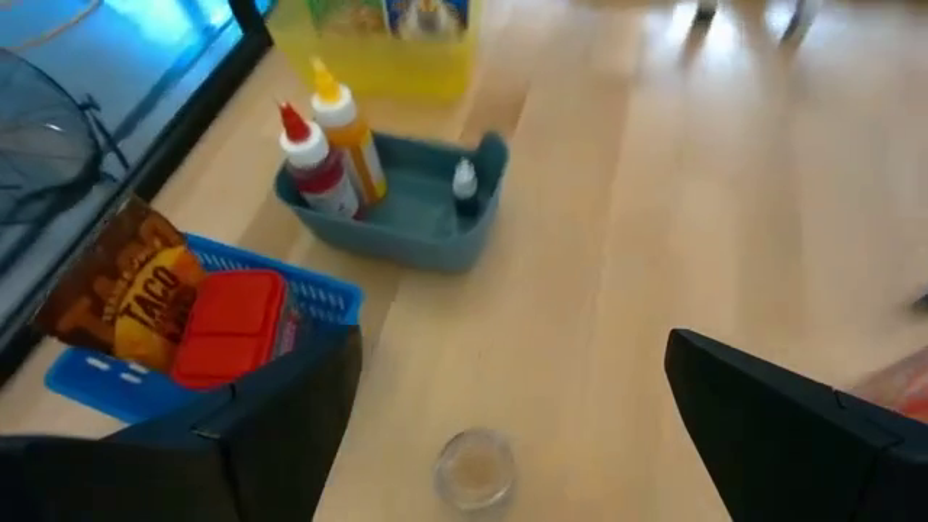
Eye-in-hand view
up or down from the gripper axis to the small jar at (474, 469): Down.
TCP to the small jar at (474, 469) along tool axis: 12.4 cm.
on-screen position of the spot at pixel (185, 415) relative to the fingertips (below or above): Below.
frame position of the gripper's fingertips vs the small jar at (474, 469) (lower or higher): Higher.
